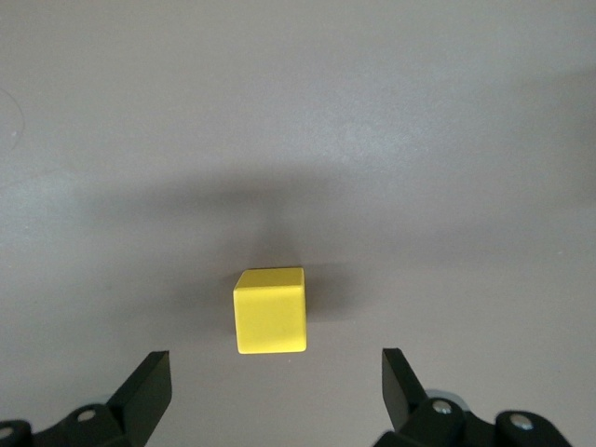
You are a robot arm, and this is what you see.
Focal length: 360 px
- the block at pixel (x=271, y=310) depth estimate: 0.253 m
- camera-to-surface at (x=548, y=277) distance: 0.296 m
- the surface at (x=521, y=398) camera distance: 0.314 m
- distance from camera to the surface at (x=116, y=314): 0.305 m
